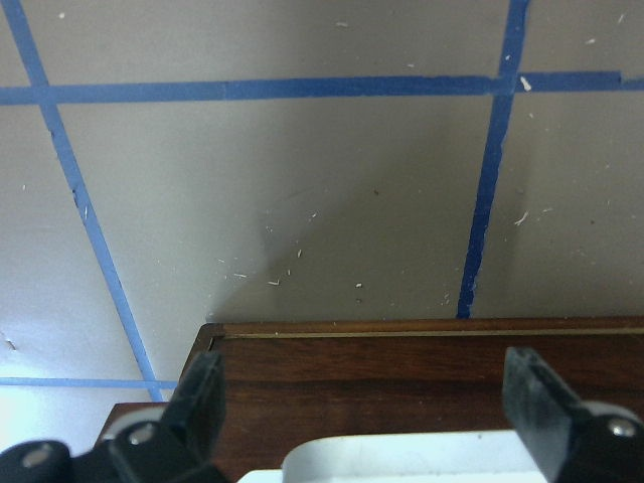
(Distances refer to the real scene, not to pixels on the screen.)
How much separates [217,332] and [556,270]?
22.6cm

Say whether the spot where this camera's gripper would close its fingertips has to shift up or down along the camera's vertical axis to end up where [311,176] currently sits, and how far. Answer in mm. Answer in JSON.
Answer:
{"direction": "up", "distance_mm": 75}

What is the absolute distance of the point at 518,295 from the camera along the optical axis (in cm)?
30.7

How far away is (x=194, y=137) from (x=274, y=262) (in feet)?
0.302

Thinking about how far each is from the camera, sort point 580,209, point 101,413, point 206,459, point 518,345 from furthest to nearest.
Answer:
point 101,413 → point 518,345 → point 580,209 → point 206,459

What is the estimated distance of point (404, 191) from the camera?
0.882ft

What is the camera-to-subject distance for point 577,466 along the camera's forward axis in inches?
3.01

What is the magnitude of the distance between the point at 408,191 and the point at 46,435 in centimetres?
40.4

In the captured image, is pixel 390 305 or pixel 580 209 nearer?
pixel 580 209

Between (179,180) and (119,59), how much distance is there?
7.0 centimetres

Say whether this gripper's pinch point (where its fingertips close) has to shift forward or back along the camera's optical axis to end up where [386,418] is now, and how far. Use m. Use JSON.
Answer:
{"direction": "forward", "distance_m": 0.105}

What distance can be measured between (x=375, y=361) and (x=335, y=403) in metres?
0.039

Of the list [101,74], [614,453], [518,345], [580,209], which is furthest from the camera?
[518,345]

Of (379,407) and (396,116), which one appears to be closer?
(396,116)

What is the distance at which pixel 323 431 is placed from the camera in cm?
26.0

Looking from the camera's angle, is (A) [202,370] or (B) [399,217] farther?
(B) [399,217]

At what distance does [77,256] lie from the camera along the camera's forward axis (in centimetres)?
31.0

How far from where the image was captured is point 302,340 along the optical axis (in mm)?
316

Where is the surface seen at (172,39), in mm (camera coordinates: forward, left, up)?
(230, 77, 98)

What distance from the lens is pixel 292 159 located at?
0.859ft

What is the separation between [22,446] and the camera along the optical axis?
0.303ft

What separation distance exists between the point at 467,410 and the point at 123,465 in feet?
0.724

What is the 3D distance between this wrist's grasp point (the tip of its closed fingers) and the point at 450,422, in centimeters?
13.1

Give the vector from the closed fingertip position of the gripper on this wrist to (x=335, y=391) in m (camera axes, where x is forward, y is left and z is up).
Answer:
(0.121, 0.008, -0.052)

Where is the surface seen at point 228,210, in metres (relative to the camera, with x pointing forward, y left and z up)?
(0.283, 0.061, 0.018)

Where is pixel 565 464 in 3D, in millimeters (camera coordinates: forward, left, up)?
(79, -40, -38)

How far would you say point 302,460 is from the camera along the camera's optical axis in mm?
199
